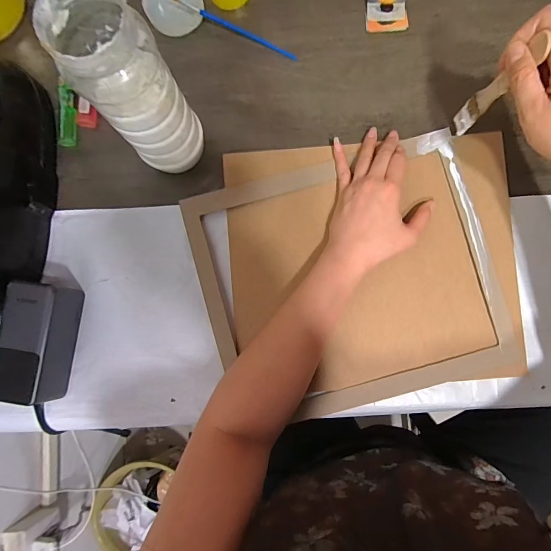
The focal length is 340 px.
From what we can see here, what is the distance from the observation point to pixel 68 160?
470 millimetres

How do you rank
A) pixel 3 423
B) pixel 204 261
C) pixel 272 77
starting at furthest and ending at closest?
pixel 3 423 → pixel 272 77 → pixel 204 261

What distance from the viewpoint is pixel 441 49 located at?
43.1 centimetres

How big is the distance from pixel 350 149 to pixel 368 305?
0.619 ft

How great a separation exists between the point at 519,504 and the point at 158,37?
0.64 meters

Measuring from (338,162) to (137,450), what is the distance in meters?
1.03

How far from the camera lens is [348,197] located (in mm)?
377

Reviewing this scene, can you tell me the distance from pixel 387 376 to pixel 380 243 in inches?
6.06

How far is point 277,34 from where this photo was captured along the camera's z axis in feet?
1.53

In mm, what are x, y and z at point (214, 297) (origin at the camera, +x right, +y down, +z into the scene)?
(-68, 30, 407)

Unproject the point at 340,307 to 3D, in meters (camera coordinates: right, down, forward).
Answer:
(0.071, 0.036, 0.348)

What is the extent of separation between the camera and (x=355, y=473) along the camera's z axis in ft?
1.01

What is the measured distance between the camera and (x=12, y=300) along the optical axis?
391mm

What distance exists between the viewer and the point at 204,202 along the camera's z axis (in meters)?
0.43

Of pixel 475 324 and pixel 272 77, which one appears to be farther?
pixel 272 77

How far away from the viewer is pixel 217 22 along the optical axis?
1.543 ft

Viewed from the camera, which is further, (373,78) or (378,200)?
(373,78)

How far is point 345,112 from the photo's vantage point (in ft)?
1.44

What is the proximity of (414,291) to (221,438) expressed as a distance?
26.7 centimetres

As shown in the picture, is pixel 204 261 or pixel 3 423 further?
pixel 3 423

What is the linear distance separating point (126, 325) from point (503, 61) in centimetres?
45.9

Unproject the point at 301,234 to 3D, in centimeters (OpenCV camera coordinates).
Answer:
(3.5, -4.5, 41.7)

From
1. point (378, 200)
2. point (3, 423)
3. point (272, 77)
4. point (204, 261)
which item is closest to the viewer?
point (378, 200)
